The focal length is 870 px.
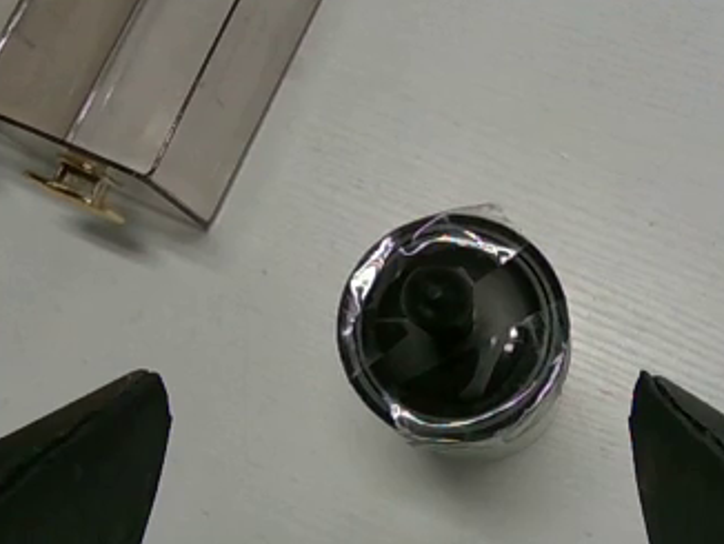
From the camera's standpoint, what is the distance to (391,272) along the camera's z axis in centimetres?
22.8

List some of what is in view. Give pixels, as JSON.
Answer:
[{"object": "black-capped jar", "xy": [454, 327]}]

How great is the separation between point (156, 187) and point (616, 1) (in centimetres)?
19.9

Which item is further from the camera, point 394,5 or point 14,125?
point 394,5

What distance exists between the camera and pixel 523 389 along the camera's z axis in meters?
0.218

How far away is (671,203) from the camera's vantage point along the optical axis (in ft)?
1.085

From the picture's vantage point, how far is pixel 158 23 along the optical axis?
396mm

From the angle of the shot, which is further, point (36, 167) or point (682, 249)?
point (36, 167)

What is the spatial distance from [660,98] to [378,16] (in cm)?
12.4

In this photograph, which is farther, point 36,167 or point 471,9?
point 36,167

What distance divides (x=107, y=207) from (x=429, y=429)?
0.613ft

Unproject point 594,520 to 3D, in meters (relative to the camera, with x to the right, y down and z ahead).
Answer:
(0.085, 0.091, 0.309)

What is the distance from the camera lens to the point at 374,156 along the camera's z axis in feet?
1.183

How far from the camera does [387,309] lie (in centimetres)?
22.6

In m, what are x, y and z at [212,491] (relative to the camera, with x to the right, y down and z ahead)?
(-0.058, 0.086, 0.341)

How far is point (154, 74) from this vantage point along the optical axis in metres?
0.391

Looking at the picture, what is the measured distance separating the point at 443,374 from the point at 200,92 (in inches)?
6.29

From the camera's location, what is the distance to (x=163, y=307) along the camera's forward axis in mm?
364
